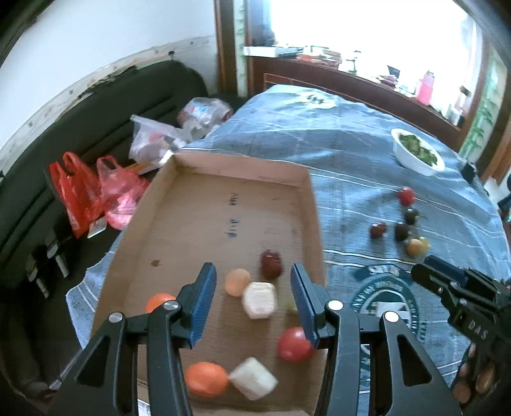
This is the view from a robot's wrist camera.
Operator: Does the brown round fruit at (270, 259) surpass 5 centimeters in width? Answer in JSON.
Robot: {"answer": false}
Operator: Can you tell how far the red tomato at (293, 347) is from the camera? (Unit: cm) Roughly is fine. Answer in JSON.
Robot: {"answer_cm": 14}
Operator: Which one's nearer, the cardboard tray or the brown round fruit at (270, 259)? Answer in JSON.
Robot: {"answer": "brown round fruit"}
Operator: Straight-line distance, the cardboard tray at (215, 208) to the brown round fruit at (270, 259)? (Unit: cm) Roughly is fine. Answer in JSON.
Robot: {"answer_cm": 10}
